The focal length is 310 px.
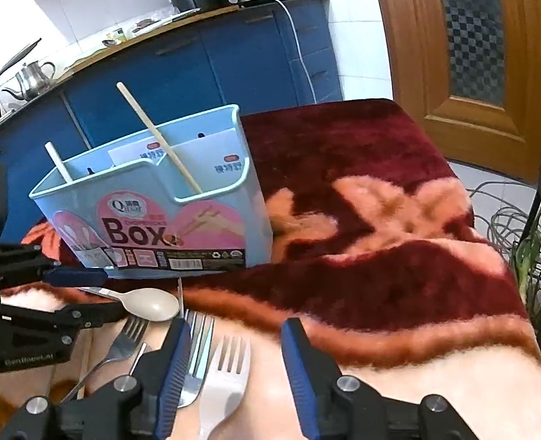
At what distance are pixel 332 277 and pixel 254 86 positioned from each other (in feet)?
3.35

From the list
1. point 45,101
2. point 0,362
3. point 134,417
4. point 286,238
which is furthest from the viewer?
point 45,101

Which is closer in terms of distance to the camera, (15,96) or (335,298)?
(335,298)

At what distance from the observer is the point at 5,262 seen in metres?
0.17

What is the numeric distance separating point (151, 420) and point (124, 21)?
57.94 inches

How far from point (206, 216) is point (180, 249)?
1.57 inches

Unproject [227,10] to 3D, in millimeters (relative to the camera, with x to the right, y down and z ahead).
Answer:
(-115, -697, 826)

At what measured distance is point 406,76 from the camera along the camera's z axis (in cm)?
114.7

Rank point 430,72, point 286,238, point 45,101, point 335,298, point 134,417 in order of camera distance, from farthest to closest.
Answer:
point 430,72 → point 45,101 → point 286,238 → point 335,298 → point 134,417

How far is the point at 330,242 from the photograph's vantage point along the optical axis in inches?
9.95

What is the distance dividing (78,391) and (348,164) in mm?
320

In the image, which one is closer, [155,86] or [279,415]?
[279,415]

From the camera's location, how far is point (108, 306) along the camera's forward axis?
8.11 inches

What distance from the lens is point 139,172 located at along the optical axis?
0.18m

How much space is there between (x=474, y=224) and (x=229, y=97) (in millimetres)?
937

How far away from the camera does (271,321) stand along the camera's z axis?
0.19 metres

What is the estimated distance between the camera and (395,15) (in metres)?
0.98

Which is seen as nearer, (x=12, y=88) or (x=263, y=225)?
(x=263, y=225)

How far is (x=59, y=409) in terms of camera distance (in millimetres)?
55

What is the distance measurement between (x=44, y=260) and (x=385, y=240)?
0.28 m

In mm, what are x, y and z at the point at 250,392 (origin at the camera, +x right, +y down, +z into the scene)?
(-10, 97, 153)

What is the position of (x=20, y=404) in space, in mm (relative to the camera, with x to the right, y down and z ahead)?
(-209, 154, 156)

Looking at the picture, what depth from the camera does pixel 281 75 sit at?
1149mm
